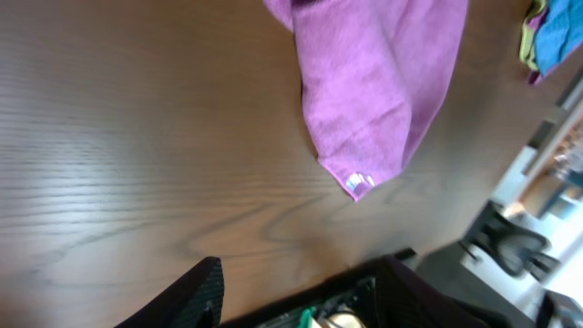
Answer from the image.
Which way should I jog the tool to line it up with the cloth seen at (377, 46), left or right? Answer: Right.
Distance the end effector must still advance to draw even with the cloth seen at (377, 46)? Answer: 17.1 cm.
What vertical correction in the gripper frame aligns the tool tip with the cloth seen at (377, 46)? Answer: Up: 5.4 cm.
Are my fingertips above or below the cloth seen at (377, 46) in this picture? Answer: Below.
